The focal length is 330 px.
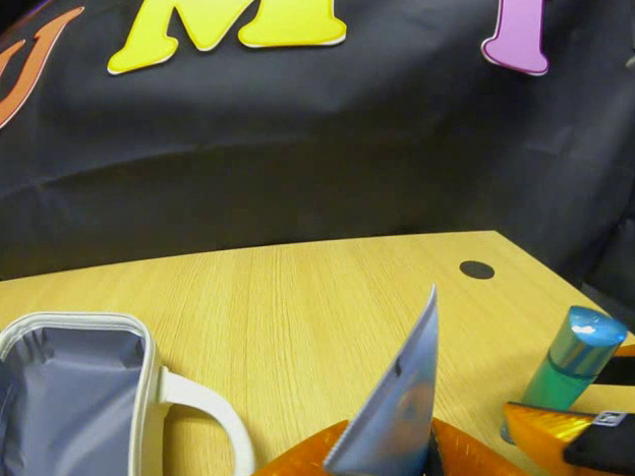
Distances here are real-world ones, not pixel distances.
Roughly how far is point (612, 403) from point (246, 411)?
1.056ft

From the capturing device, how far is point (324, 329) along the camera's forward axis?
30.4cm

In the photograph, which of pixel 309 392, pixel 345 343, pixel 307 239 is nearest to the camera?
pixel 309 392

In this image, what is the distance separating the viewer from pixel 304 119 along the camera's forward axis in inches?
15.97

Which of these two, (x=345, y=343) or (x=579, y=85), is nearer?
(x=345, y=343)

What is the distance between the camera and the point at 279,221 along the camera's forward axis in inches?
18.85

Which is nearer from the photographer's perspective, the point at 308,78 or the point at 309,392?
the point at 309,392

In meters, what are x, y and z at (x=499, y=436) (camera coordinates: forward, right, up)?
(0.161, 0.124, -0.161)

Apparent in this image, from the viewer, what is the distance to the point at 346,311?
0.328m

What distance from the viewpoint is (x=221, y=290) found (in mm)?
380

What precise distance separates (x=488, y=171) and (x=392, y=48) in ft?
0.902

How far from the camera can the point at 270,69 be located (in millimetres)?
370

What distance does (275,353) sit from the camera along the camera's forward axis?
0.897 feet

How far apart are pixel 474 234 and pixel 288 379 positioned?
0.422 m

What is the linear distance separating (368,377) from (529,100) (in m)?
0.534

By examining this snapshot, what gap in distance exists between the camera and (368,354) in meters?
0.264

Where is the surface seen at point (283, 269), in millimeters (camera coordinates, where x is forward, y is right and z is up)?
(421, -45, -45)
